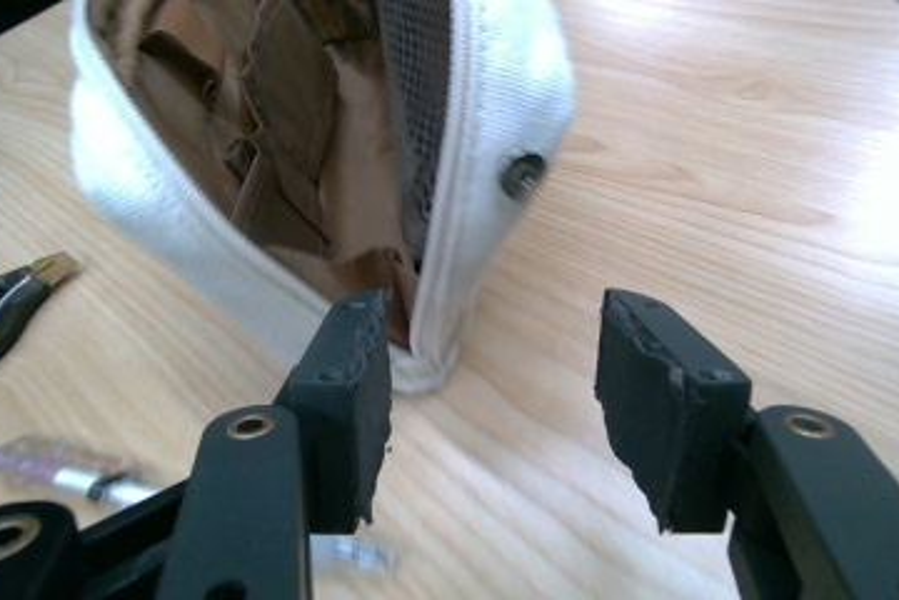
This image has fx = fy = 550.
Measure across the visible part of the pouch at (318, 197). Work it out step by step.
Actual size ≈ 9.5 cm
Edge pixels: (88, 197), (528, 197)
Size in pixels = 528 − 88 = 440 px
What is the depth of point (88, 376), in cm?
19.9
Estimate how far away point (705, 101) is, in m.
0.23
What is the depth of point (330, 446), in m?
0.07
